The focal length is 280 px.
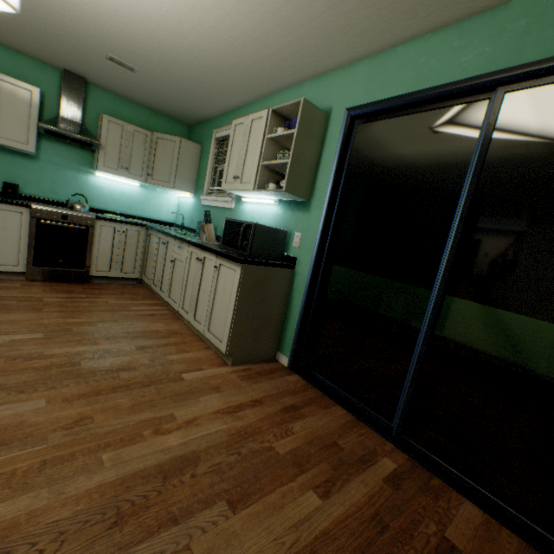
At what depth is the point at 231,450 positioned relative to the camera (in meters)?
1.42

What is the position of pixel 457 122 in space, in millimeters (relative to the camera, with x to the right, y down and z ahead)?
(1502, -1286, 2305)

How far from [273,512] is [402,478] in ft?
2.49

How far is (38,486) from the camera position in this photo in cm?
105

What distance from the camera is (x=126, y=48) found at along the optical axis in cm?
256

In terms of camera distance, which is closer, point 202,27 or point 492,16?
point 492,16

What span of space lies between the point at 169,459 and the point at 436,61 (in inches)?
103

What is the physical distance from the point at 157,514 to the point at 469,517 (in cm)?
142

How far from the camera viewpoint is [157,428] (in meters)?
1.46

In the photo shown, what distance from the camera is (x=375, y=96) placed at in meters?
1.96

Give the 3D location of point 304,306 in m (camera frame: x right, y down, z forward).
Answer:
(0.23, 0.25, 2.33)

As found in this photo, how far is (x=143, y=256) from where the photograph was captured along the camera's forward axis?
394 cm

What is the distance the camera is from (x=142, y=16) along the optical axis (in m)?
2.09

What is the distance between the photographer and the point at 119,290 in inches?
142

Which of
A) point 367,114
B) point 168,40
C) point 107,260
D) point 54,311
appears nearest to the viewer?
point 367,114

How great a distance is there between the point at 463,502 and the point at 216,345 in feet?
5.88

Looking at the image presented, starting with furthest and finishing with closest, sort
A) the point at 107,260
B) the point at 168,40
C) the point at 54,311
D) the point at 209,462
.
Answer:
the point at 107,260
the point at 54,311
the point at 168,40
the point at 209,462

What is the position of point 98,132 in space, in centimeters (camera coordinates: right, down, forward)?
(-238, -193, 368)

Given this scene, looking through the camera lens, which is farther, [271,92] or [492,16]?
[271,92]

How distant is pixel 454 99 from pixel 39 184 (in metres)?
4.44

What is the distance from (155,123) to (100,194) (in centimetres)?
132

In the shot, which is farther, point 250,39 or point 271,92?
point 271,92

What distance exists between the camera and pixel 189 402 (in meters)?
1.72
